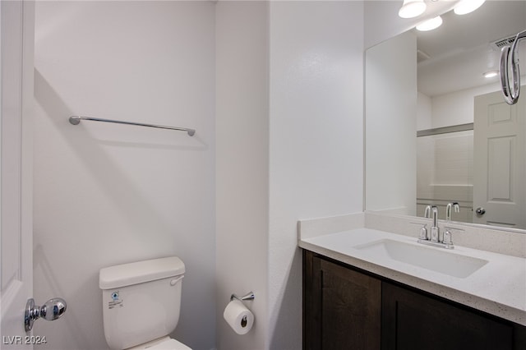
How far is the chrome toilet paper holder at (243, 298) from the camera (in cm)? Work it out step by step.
Endpoints: (230, 298), (254, 295)
Real span ≈ 12.8 cm
Span in pixels = √((254 − 230)² + (298 − 295)²) = 24 px
Focal length ≈ 250 px
Distance = focal length × real span / span in pixels = 250 × 12.8 / 24 = 133.3 cm
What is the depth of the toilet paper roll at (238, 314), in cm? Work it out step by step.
Endpoints: (226, 305), (250, 329)
Real span ≈ 17.0 cm
Span in pixels = √((250 − 226)² + (329 − 305)²) = 34 px
Distance = focal length × real span / span in pixels = 250 × 17.0 / 34 = 125.0 cm
